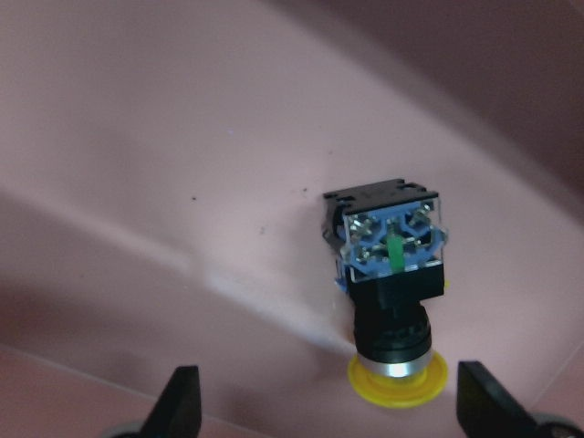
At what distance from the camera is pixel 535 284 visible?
0.193 metres

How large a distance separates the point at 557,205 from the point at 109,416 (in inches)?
7.94

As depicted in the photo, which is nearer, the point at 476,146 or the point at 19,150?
the point at 19,150

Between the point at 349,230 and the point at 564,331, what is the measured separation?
0.464 ft

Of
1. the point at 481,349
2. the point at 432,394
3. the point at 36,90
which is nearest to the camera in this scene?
the point at 36,90

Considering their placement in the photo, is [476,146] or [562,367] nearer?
[476,146]

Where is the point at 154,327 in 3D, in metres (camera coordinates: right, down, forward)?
(-0.054, 0.042, 0.167)

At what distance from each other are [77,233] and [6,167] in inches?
1.20

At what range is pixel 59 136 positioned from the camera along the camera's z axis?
5.51 inches

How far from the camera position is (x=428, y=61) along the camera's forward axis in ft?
0.500

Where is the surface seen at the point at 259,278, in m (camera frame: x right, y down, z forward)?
(-0.013, 0.023, 0.168)

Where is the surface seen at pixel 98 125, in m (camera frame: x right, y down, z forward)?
(-0.065, -0.032, 0.141)

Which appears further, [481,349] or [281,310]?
[481,349]

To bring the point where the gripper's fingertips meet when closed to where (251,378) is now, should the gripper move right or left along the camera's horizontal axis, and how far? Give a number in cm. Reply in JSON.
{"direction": "left", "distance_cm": 3.0}

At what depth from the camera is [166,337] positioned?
0.554ft

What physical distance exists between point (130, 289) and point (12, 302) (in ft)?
0.137

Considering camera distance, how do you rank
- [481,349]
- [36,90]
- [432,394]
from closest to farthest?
[36,90]
[432,394]
[481,349]

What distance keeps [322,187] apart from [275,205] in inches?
0.76

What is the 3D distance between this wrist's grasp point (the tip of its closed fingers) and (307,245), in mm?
49

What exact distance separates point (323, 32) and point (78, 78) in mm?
82

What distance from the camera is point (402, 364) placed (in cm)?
15.1

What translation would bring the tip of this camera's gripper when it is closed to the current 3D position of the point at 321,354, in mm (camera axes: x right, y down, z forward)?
(0, 1, 24)

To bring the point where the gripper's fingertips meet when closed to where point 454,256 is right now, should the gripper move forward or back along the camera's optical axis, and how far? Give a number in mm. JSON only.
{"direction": "forward", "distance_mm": 20}

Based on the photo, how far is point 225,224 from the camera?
15.9 centimetres

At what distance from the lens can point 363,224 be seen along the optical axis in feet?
0.456

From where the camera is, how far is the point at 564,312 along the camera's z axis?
20.1 cm

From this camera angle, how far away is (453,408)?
20.9 cm
